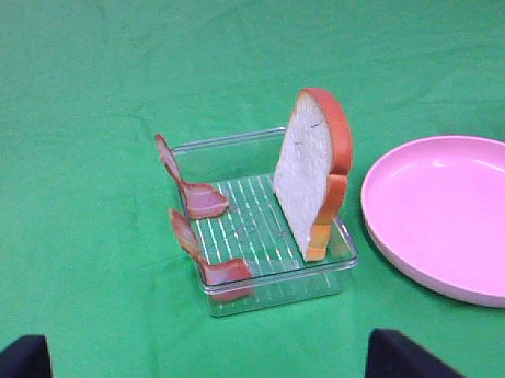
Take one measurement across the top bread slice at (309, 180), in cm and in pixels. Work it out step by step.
Physical size ≈ 13.6 cm
Endpoints: (294, 238), (333, 97)
Size in the image = √((333 - 294)² + (238 - 97)²) = 146 px
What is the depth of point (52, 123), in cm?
67.4
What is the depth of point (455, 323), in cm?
44.9
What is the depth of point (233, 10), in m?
0.871
